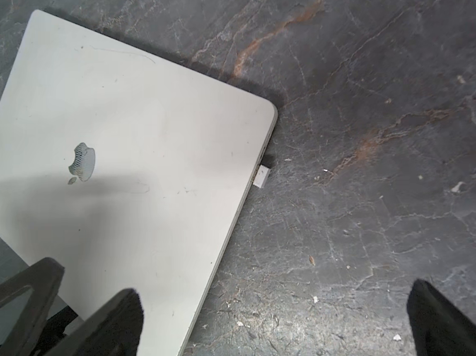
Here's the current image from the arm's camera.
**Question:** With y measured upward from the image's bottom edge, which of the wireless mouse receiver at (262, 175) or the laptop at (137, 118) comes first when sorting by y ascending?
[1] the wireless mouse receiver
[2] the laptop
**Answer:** [1] the wireless mouse receiver

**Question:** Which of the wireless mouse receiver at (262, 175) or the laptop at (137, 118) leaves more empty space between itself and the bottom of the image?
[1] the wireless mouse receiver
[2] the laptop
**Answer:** [2] the laptop

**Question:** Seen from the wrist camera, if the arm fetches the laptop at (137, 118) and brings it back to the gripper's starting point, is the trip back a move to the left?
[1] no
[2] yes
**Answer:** [1] no

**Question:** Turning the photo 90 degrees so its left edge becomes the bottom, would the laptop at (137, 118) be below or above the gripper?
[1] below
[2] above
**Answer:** [1] below

